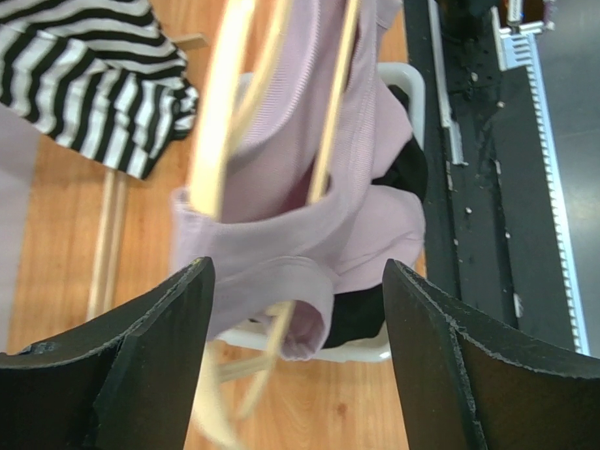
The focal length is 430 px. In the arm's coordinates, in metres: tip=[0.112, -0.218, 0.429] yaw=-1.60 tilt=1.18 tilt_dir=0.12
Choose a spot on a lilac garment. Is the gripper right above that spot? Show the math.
Lilac garment: pixel (278, 249)
Going straight down, the gripper lands at: (412, 321)
Gap right in the picture ~ -0.040 m
Gap up in the picture ~ 0.026 m
Picture right, in the arm's axes = (cos(yaw), sin(yaw)) = (cos(-1.60), sin(-1.60)) = (-0.029, -1.000)
Picture up, in the arm's axes = (-sin(yaw), cos(yaw)) = (1.000, -0.029)
Move = gap right * picture right + gap up * picture up = -0.040 * (-0.029, -1.000) + 0.026 * (1.000, -0.029) = (0.027, 0.039) m
Goal = tip + move = (0.112, -0.218) + (0.027, 0.039) = (0.139, -0.179) m
Length of the move = sqrt(0.027**2 + 0.039**2) = 0.047 m
Lined up (within 0.02 m)? 0.047 >= 0.02, so no
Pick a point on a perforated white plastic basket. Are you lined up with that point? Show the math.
Perforated white plastic basket: pixel (246, 336)
Going straight down, the gripper lands at: (412, 321)
Gap right in the picture ~ -0.173 m
Gap up in the picture ~ -0.020 m
Picture right, in the arm's axes = (cos(yaw), sin(yaw)) = (cos(-1.60), sin(-1.60)) = (-0.029, -1.000)
Picture up, in the arm's axes = (-sin(yaw), cos(yaw)) = (1.000, -0.029)
Move = gap right * picture right + gap up * picture up = -0.173 * (-0.029, -1.000) + (-0.020) * (1.000, -0.029) = (-0.015, 0.174) m
Goal = tip + move = (0.112, -0.218) + (-0.015, 0.174) = (0.097, -0.044) m
Length of the move = sqrt((-0.015)**2 + 0.174**2) = 0.175 m
Lined up (within 0.02 m)? 0.175 >= 0.02, so no
